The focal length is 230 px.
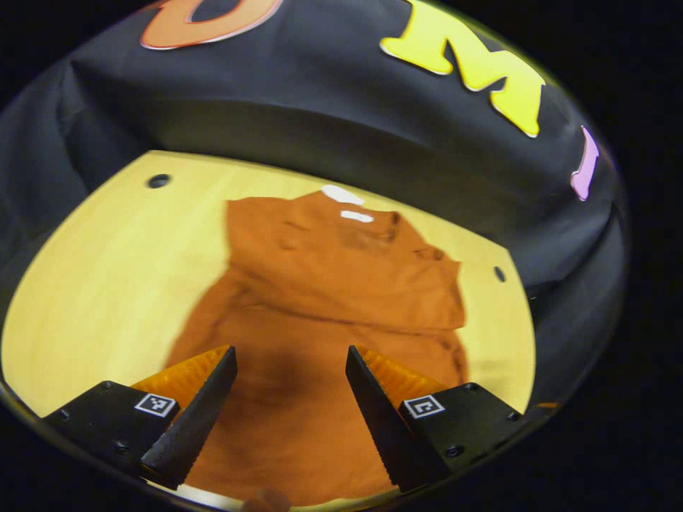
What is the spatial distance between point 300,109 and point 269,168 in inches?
5.86

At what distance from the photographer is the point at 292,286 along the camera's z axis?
22.7cm

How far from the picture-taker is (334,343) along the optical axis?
21.1cm

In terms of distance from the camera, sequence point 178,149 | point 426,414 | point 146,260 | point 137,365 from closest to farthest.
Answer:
1. point 426,414
2. point 137,365
3. point 146,260
4. point 178,149

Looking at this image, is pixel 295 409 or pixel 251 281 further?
pixel 251 281

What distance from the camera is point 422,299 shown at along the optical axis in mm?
279

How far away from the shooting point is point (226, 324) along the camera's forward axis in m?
0.184

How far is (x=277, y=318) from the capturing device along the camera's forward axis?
0.208 m

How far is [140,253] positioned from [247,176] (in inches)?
8.15

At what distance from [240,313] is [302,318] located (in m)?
0.061

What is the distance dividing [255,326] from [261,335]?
0.012 m

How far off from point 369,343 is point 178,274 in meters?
0.221

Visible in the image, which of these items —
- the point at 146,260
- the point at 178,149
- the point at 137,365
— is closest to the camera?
the point at 137,365

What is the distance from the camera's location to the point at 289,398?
161mm

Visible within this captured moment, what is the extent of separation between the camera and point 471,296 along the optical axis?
33.0 centimetres

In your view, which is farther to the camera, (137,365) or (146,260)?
(146,260)

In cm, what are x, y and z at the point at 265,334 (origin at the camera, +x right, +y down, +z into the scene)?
(-6.9, 8.4, 19.3)

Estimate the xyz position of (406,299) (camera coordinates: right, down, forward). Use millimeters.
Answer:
(82, 59, 272)

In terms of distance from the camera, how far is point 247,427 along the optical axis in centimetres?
12.9

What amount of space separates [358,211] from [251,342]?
0.245m

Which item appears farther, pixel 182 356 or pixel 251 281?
pixel 251 281

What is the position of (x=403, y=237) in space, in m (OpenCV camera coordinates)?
(0.092, -0.030, 0.325)

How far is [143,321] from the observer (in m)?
0.150
